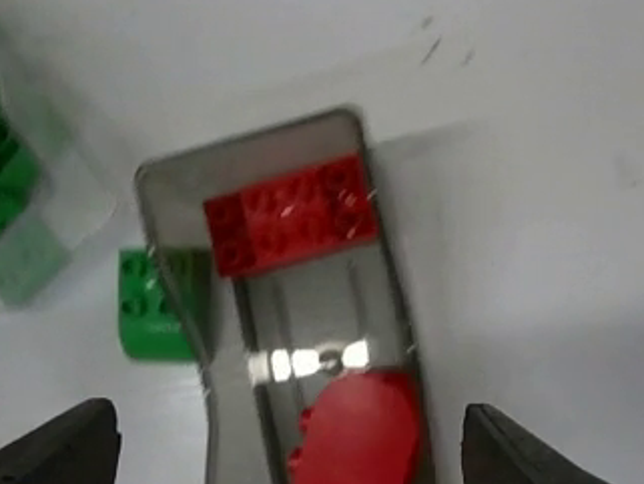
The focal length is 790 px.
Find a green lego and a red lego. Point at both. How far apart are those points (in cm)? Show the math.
Green lego: at (149, 320), depth ≈ 31.5 cm
Red lego: at (309, 213), depth ≈ 29.6 cm
Offset across the image ≈ 7.6 cm
Depth offset = 31.5 − 29.6 = 1.9 cm
Straight-line distance = √(offset across the image² + depth offset²) = √(7.6² + 1.9²) = 7.8 cm
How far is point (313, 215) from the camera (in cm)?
29.6
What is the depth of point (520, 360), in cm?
29.9
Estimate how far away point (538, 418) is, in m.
0.297
